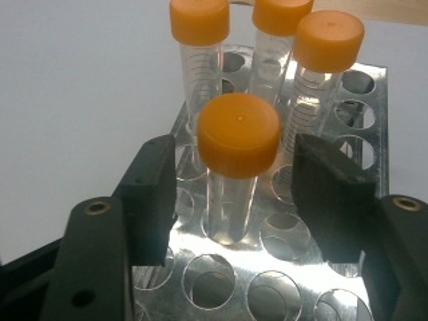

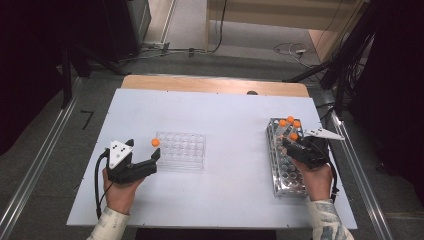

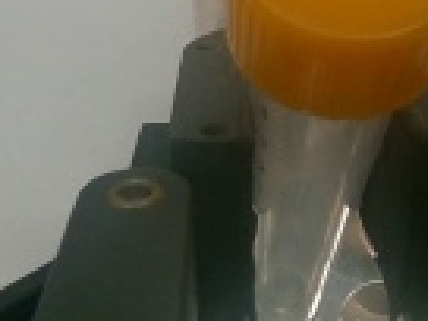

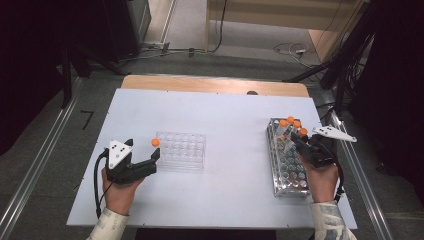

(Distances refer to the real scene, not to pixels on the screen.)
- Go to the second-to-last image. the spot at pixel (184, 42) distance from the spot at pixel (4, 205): 98 millimetres.
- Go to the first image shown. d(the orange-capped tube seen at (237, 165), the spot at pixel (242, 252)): 54 millimetres.
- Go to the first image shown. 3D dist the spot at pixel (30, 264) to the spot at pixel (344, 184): 76 millimetres.
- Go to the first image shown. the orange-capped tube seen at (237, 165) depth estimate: 69 millimetres.
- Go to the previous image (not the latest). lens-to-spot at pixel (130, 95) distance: 276 millimetres.
